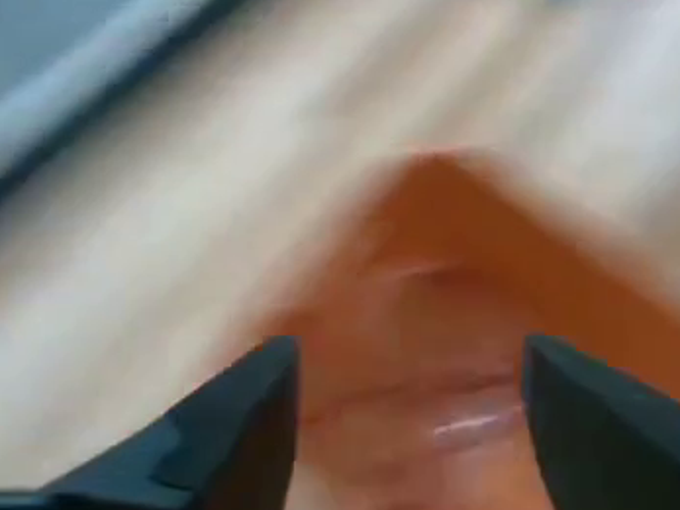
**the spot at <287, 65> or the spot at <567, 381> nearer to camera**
When the spot at <287, 65> and the spot at <567, 381> are compared by distance to the camera, the closer is the spot at <567, 381>.

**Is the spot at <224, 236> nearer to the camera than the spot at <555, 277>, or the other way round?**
Comparing the spot at <555, 277> and the spot at <224, 236>, the smaller distance from the camera belongs to the spot at <555, 277>.

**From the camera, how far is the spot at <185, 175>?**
Seen from the camera, the spot at <185, 175> lies at a depth of 32.7cm.

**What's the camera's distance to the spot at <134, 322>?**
The distance from the camera to the spot at <134, 322> is 29.6cm.

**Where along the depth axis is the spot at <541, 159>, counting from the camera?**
From the lens, the spot at <541, 159> is about 35.3cm away.

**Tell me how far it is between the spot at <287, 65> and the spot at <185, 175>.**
The spot at <185, 175> lies at a distance from the spot at <287, 65> of about 8.9cm.

